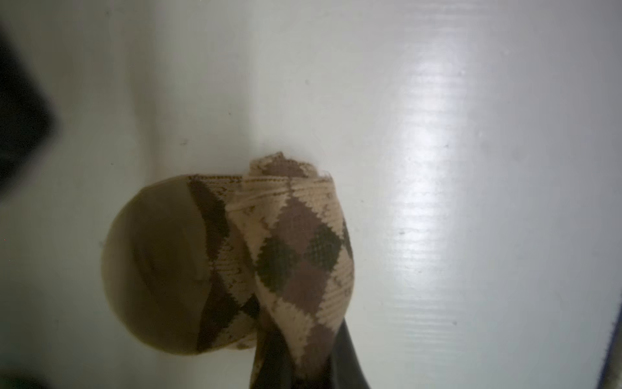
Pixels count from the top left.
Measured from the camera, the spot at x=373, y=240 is 110 millimeters away.
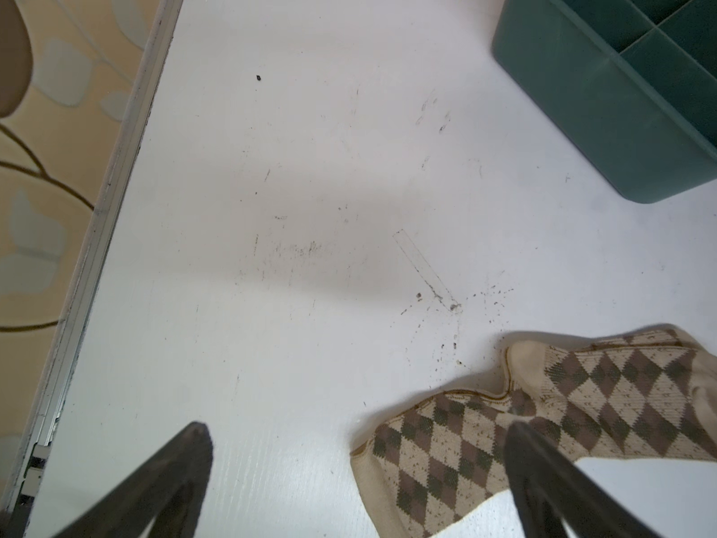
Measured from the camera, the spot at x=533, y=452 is 79 millimeters away.
